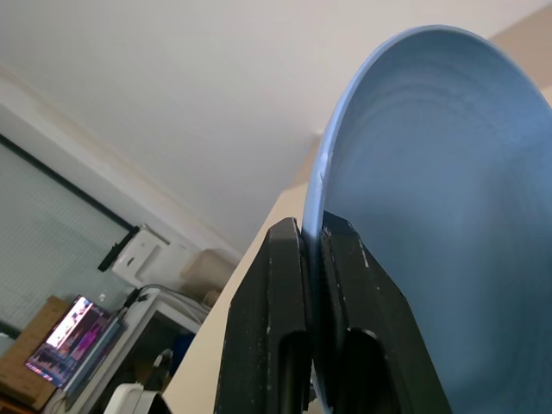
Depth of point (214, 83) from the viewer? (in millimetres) 859 millimetres
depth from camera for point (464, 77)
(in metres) 0.150 metres
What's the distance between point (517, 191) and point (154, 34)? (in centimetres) 86.9 centimetres
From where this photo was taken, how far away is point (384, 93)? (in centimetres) 12.9 centimetres
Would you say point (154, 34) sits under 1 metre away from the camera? yes
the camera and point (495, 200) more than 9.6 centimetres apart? yes
